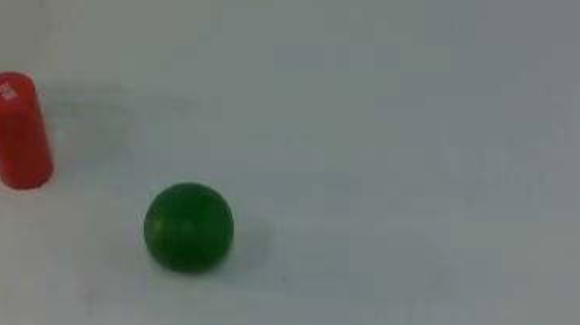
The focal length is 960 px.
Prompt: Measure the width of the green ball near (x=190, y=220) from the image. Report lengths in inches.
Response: Around 1.7 in, I'd say.

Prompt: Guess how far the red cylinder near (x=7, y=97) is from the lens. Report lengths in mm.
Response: I'd say 467 mm.

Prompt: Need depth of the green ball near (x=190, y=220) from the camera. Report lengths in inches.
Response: Somewhere near 17.8 in.

